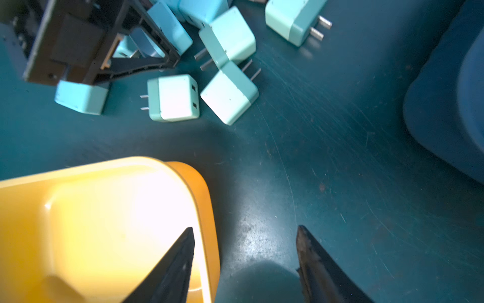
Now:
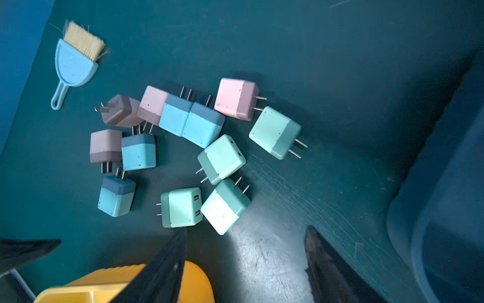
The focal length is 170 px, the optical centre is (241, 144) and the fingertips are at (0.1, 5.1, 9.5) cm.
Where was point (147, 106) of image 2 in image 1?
out of view
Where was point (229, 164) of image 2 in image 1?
[240, 39]
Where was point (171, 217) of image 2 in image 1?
[162, 104]
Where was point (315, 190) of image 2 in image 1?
[331, 81]
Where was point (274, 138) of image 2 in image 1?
[298, 7]
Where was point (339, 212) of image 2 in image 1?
[354, 102]
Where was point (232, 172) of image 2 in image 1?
[240, 57]
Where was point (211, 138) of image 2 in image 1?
[219, 9]
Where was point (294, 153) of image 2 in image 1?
[316, 32]
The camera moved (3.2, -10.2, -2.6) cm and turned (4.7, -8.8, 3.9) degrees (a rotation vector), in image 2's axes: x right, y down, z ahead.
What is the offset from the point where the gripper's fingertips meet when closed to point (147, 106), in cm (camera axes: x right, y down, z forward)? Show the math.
Match in image 1: out of view, so can't triangulate
Depth by eye ≈ 23.4 cm
Right of the camera ≈ -13.0 cm
Down from the camera ≈ -4.8 cm
Offset = (right, down, depth) − fingertips = (-13.0, -4.8, 23.4) − (0.1, 5.1, 9.5) = (-13.1, -9.9, 13.9) cm
Would closing now pinch that exact spot? no
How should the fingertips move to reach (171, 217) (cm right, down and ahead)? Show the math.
Match in image 1: (162, 104)
Lens distortion: small, but non-square pixels can throw off triangulation
Depth by eye ≈ 21.1 cm
Right of the camera ≈ -8.7 cm
Down from the camera ≈ 8.4 cm
Offset = (right, down, depth) − fingertips = (-8.7, 8.4, 21.1) − (0.1, 5.1, 9.5) = (-8.8, 3.3, 11.6) cm
Would closing now pinch that exact spot? no
